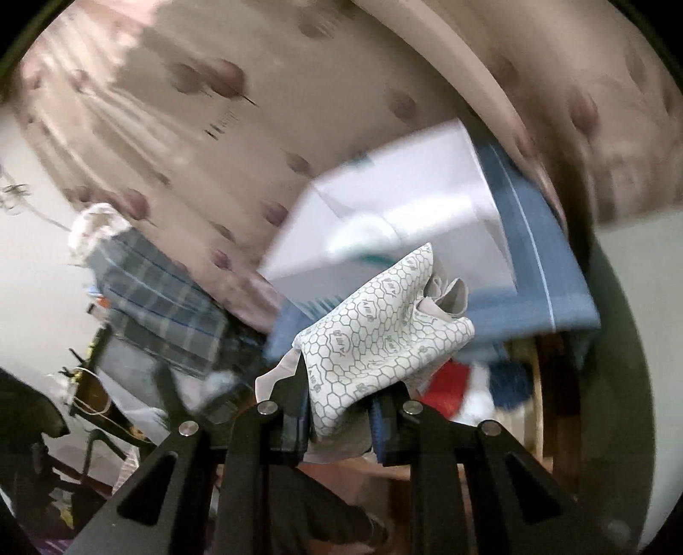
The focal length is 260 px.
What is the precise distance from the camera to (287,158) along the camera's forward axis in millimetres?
574

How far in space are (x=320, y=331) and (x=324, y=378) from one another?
0.019 metres

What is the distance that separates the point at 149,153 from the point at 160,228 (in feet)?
0.891

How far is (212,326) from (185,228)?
0.445 meters

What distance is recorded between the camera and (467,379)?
0.383 metres

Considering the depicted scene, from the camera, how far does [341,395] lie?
0.273 ft

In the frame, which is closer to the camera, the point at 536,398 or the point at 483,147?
the point at 536,398

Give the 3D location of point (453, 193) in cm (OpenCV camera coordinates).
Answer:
(19.2, -16.5, 39.7)

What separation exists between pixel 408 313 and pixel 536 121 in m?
0.487

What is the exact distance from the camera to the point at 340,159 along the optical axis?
561mm

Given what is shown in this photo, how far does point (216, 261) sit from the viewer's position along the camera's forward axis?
0.794m

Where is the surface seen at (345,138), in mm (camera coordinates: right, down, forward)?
(12, -330, 505)

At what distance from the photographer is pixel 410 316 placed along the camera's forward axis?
11.5cm

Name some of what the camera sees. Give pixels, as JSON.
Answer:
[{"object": "blurred white box", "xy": [410, 222]}]

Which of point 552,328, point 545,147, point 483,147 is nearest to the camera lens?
point 552,328

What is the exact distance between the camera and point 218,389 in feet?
3.492

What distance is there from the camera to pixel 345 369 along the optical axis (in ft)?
0.299

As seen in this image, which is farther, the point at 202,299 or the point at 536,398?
the point at 202,299
